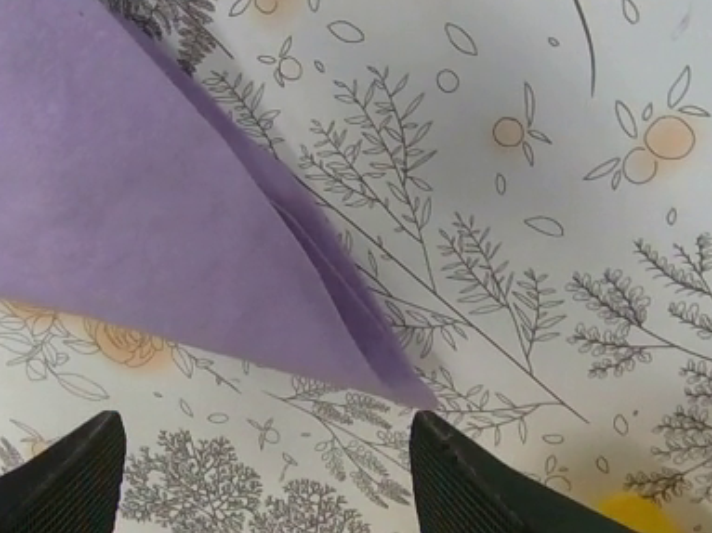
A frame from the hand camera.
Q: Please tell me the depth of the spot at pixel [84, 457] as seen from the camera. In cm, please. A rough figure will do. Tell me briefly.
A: It's 11 cm away.
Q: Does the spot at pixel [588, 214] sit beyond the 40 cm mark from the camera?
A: Nope.
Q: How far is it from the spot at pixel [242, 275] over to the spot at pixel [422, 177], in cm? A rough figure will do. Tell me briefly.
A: Estimated: 6 cm.
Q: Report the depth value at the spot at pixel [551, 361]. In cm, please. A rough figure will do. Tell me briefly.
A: Somewhere near 23 cm.
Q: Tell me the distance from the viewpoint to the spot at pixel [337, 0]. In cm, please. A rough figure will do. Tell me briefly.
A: Roughly 21 cm from the viewpoint.
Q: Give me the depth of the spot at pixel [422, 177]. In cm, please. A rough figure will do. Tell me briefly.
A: The camera is 22 cm from the spot at pixel [422, 177].
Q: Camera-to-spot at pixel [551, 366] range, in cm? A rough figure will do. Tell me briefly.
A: Its depth is about 23 cm.
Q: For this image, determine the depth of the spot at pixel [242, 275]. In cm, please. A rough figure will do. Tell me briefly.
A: Depth: 22 cm.
